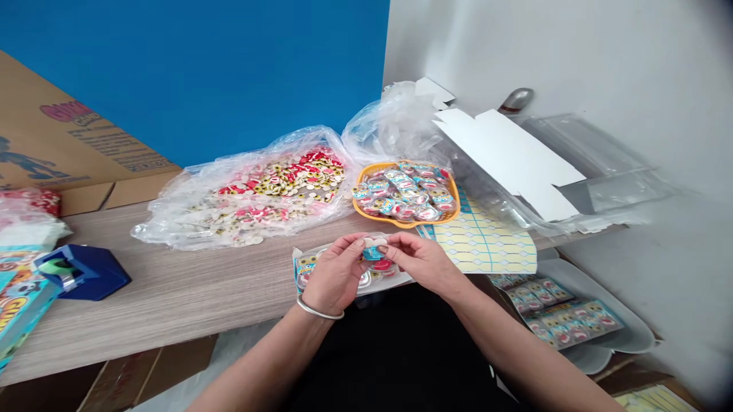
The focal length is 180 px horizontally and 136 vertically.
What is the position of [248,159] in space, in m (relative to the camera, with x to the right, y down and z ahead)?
(-0.281, -0.152, 0.447)

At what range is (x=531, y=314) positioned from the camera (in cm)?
55.8

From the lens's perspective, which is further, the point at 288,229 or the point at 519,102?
the point at 519,102

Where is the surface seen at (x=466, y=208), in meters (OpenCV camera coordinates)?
(0.292, 0.012, 0.494)

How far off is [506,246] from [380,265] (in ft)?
1.149

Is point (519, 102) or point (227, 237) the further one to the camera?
point (519, 102)

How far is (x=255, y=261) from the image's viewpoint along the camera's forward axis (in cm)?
41.2

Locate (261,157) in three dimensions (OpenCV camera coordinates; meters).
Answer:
(-0.255, -0.163, 0.457)

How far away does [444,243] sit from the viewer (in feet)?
1.401

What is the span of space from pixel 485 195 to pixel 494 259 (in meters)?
0.201

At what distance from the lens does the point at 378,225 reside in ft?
1.520

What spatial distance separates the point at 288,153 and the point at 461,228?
1.749 ft

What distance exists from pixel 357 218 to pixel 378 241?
0.216 m

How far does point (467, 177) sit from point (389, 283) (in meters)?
0.412

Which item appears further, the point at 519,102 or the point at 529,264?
the point at 519,102

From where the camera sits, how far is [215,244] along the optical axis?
42.6cm

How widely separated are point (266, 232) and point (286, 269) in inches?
5.17

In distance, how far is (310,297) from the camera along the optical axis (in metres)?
0.215

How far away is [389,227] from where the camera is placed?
1.506 feet

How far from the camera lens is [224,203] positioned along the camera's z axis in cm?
47.7

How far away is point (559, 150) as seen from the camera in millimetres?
432
